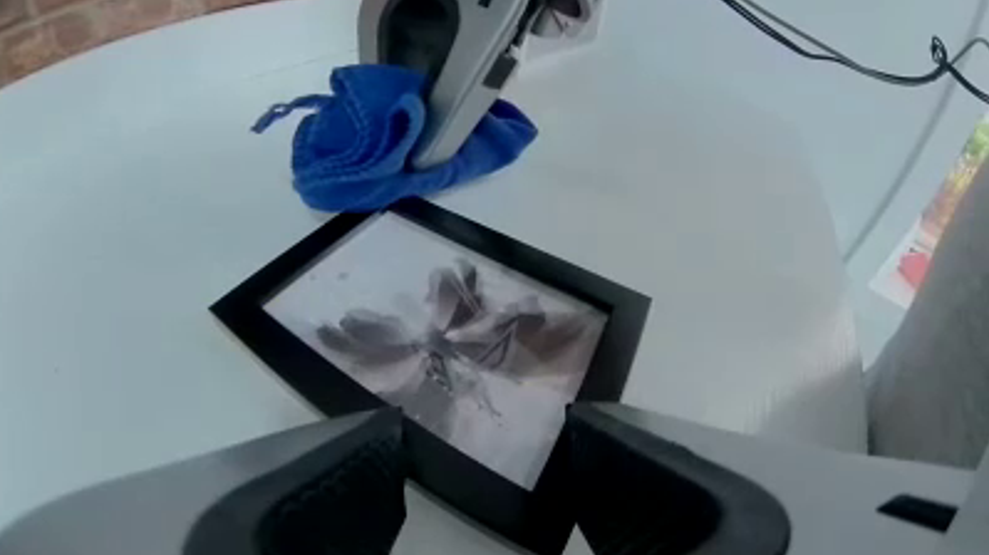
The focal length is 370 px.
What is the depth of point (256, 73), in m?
0.379
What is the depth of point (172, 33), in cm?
28.5
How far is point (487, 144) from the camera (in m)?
0.216
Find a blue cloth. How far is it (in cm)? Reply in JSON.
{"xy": [355, 142], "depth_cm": 15.3}
